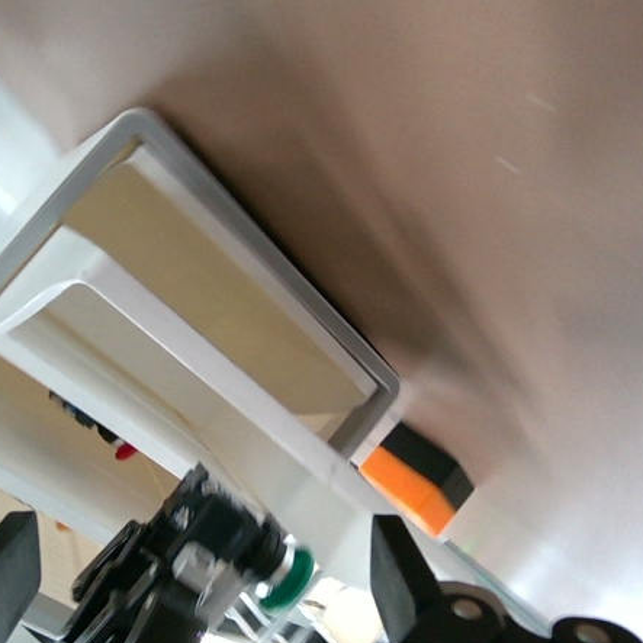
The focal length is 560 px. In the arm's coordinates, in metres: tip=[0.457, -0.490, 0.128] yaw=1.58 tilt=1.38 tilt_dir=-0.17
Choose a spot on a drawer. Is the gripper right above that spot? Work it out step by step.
Drawer: pixel (206, 370)
Spot straight below the gripper: (476, 216)
Offset right in the image ≈ -0.041 m
Offset up in the image ≈ -0.066 m
Image right, in the arm's axes = (cos(yaw), sin(yaw)) = (cos(1.58), sin(1.58)) = (-0.009, 1.000)
Image up, in the arm's axes = (-sin(yaw), cos(yaw)) = (-1.000, -0.009)
Move = offset right * image right + offset up * image up = -0.041 * (-0.009, 1.000) + (-0.066) * (-1.000, -0.009) = (0.066, -0.040) m
New position = tip + move = (0.457, -0.490) + (0.066, -0.040) = (0.523, -0.530) m
Distance to move = sqrt(0.066^2 + (-0.040)^2) = 0.077 m
Lined up (within 0.02 m)? 0.077 >= 0.02, so no
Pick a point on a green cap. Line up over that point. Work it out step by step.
Green cap: pixel (293, 568)
Spot straight below the gripper: (476, 216)
Offset right in the image ≈ 0.045 m, after correcting for the viewing angle (in raw pixels, the point is left of the landing spot)
Offset up in the image ≈ -0.099 m
Image right, in the arm's axes = (cos(yaw), sin(yaw)) = (cos(1.58), sin(1.58)) = (-0.009, 1.000)
Image up, in the arm's axes = (-sin(yaw), cos(yaw)) = (-1.000, -0.009)
Move = offset right * image right + offset up * image up = 0.045 * (-0.009, 1.000) + (-0.099) * (-1.000, -0.009) = (0.099, 0.046) m
New position = tip + move = (0.457, -0.490) + (0.099, 0.046) = (0.556, -0.444) m
Distance to move = sqrt(0.099^2 + 0.046^2) = 0.109 m
Lined up already (within 0.02 m)? 0.109 >= 0.02, so no
